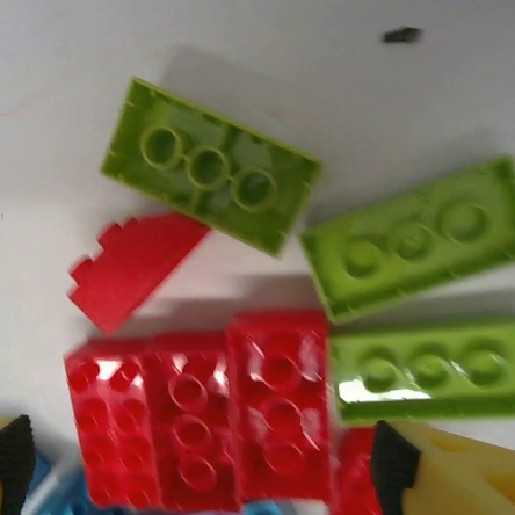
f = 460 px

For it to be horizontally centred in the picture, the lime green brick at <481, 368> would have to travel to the left.
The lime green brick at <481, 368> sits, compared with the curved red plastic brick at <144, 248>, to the right in the photo.
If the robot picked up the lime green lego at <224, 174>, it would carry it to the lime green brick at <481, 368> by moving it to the right in the frame.
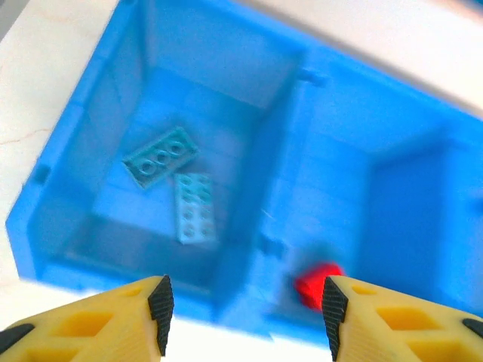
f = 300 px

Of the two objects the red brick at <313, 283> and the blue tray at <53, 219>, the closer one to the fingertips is the blue tray.
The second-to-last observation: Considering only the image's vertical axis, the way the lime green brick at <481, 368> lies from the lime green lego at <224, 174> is down.
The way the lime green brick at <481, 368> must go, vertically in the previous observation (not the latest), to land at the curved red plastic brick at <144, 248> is up.
